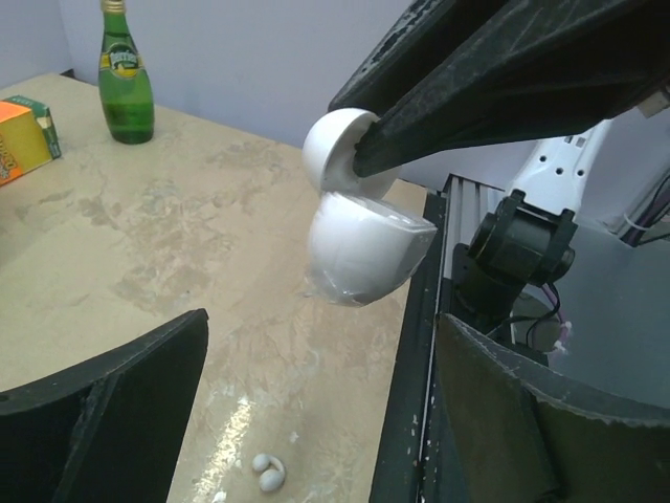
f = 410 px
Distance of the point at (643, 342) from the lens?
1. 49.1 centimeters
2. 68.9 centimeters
1

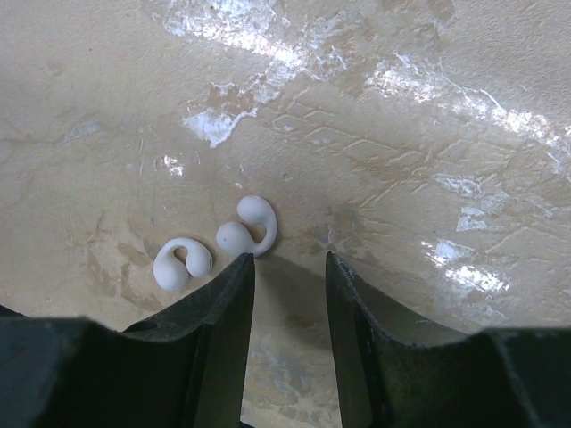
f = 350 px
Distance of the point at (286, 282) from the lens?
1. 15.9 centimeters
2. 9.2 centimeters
1

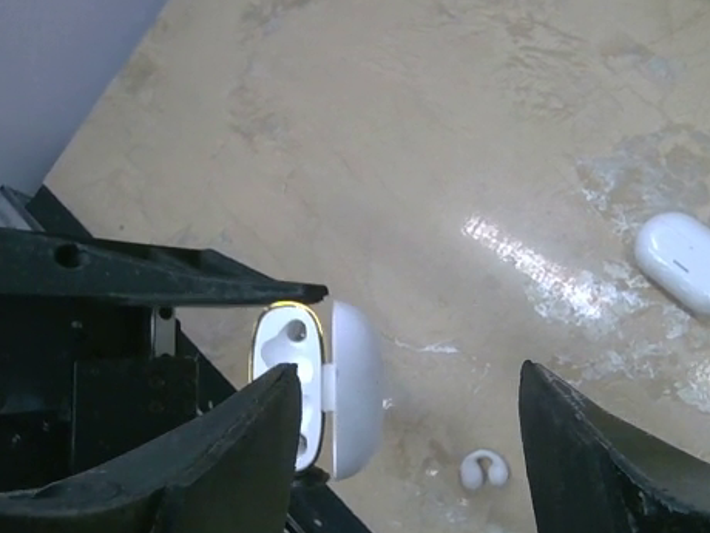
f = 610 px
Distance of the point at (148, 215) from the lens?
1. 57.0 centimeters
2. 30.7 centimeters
1

